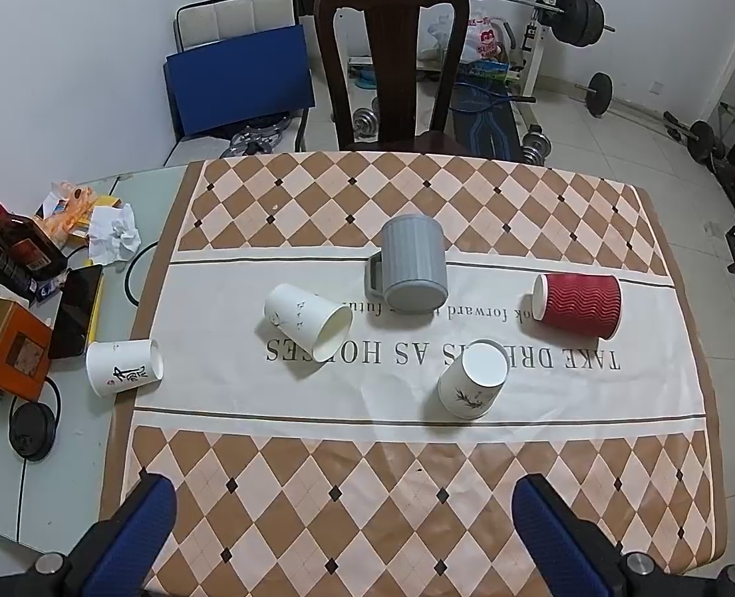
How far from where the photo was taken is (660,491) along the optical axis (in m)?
0.397

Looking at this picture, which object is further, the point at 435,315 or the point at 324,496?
the point at 435,315

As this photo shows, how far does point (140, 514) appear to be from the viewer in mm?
81

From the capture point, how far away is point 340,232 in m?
0.589

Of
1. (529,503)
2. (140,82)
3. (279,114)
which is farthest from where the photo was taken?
(279,114)

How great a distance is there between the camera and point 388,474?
16.56 inches

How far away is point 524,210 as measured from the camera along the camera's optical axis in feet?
2.044

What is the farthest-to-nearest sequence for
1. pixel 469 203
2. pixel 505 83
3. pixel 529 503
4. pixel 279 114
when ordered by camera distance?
pixel 505 83, pixel 279 114, pixel 469 203, pixel 529 503

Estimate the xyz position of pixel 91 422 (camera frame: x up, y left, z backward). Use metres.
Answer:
(-0.155, 0.371, -0.439)

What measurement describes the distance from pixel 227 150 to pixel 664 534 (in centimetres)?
134.5

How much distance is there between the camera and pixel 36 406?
420mm

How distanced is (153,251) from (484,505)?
59.0cm

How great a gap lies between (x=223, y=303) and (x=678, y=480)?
685 millimetres

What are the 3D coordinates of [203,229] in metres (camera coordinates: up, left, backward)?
(0.114, 0.251, -0.596)

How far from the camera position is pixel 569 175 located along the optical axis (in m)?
0.678

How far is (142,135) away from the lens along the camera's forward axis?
0.971 meters

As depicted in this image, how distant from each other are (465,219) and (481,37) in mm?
1596

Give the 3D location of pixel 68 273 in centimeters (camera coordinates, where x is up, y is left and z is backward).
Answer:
(6.1, 49.9, -55.4)

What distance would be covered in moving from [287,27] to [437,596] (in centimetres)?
139.8

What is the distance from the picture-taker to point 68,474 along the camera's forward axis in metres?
0.399

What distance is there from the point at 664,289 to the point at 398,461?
52.9 cm

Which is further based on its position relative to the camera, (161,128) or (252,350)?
(161,128)
